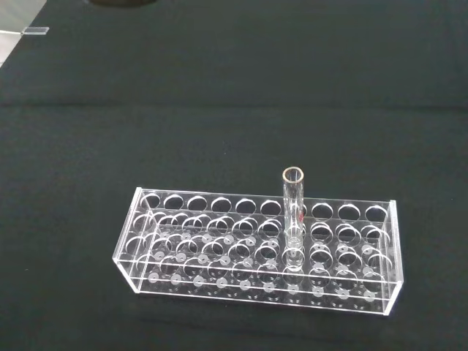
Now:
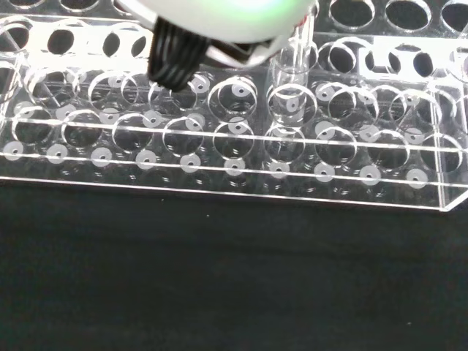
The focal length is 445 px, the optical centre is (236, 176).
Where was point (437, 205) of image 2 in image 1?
[381, 311]
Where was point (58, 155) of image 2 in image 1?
[176, 280]
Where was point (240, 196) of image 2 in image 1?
[272, 304]
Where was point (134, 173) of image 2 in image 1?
[215, 290]
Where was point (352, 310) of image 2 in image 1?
out of view
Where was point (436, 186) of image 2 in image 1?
[380, 300]
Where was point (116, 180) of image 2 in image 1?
[205, 293]
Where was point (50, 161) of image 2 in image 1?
[172, 283]
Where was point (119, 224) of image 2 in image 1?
[207, 318]
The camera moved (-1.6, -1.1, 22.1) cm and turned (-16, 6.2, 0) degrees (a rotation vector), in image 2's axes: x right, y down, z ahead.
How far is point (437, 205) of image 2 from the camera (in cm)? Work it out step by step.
In image 1: (381, 311)
Lens distortion: small
Corrected for the turn = (381, 311) rotated by (16, -6.2, 0) degrees = (324, 181)
Disparity in x = 324 - 437 = -113 px
Pixels from centre = 324 - 236 = 88 px
Depth = (focal length * move right - pixels from centre * move ahead) / disparity = (445 * (-1.6) - 88 * 22.1) / (-113) = (-712 - 1944.8) / (-113) = -2656.8 / (-113) = 23.5 cm
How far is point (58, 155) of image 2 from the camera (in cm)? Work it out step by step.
In image 1: (176, 280)
Lens distortion: small
Corrected for the turn = (176, 280) rotated by (16, -6.2, 0) degrees = (128, 155)
Disparity in x = 128 - 58 = 70 px
Pixels from centre = 128 - 236 = -108 px
Depth = (focal length * move right - pixels from centre * move ahead) / disparity = (445 * (-1.6) - (-108) * 22.1) / 70 = (-712 - (-2386.8)) / 70 = 1674.8 / 70 = 23.9 cm
